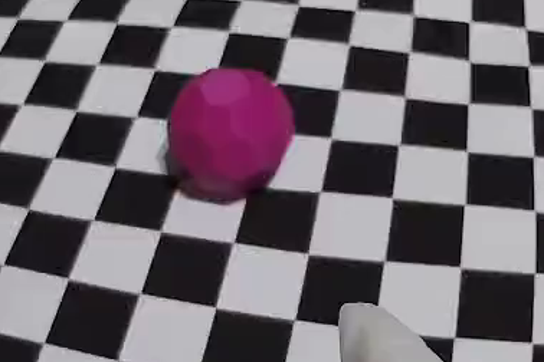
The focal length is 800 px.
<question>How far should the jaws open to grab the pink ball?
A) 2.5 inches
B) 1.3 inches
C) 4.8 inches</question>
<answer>B</answer>
